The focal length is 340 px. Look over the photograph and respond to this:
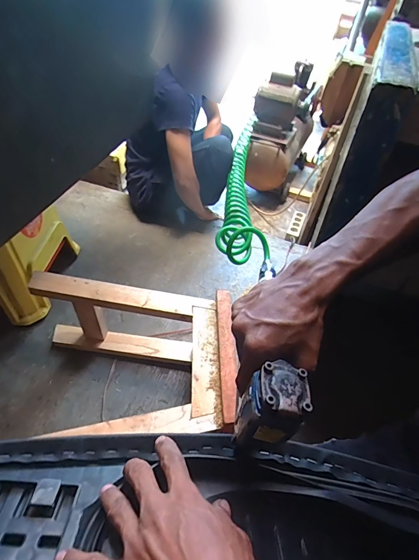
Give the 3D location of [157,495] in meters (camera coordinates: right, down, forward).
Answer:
(-0.042, 0.171, 0.271)

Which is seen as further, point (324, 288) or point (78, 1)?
point (78, 1)

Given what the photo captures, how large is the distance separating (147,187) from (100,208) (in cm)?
23.6

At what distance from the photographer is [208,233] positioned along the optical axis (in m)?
1.31

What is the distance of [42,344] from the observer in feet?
3.10

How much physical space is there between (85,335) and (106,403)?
191 millimetres

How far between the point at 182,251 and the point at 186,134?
38.7cm

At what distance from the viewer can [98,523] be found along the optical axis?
0.31 metres

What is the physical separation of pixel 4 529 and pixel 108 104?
111.9 centimetres

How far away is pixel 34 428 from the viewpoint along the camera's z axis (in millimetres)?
789

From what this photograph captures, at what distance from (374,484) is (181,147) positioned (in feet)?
3.20

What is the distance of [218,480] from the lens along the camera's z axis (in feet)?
1.12

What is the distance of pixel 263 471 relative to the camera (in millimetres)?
348

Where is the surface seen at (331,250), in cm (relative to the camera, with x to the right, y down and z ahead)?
(12.5, -3.0, 34.7)

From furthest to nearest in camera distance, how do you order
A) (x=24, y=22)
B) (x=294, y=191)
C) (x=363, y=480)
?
(x=294, y=191) > (x=24, y=22) > (x=363, y=480)

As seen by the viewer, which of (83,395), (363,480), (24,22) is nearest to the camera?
(363,480)

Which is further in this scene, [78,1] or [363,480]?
[78,1]

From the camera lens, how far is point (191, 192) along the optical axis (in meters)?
1.17

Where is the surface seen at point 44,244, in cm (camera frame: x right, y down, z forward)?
(-47.2, -10.2, 96.9)

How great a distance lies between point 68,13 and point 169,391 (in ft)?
3.54

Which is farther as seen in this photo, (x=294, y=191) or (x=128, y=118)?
(x=294, y=191)

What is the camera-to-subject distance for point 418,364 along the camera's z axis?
0.52 meters

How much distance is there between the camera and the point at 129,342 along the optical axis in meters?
0.93
